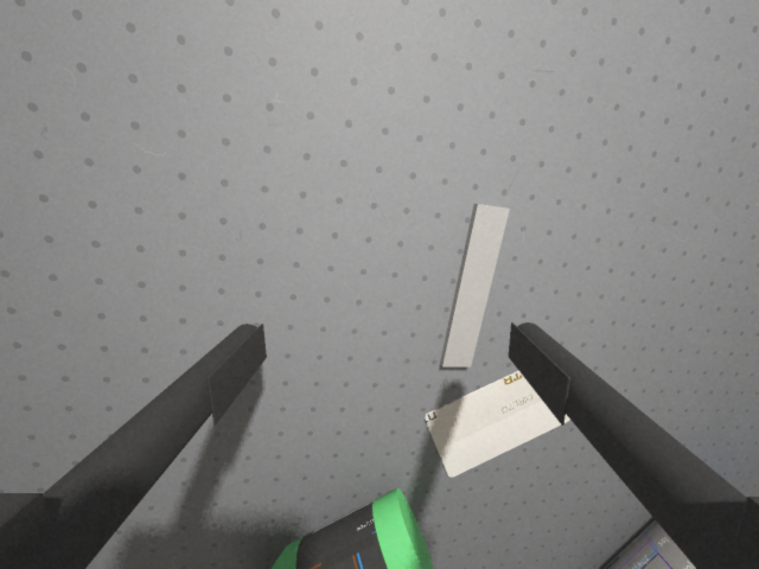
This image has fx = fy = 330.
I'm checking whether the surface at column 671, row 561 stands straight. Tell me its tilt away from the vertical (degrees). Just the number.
4

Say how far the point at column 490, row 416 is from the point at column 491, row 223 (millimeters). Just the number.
116

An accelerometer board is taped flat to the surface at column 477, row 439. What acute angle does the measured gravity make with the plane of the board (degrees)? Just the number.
90

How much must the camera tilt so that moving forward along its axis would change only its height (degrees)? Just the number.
22

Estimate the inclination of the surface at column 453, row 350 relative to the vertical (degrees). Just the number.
89

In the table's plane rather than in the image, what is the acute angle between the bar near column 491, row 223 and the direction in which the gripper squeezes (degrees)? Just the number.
81

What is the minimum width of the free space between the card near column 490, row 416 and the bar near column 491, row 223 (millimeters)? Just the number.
20

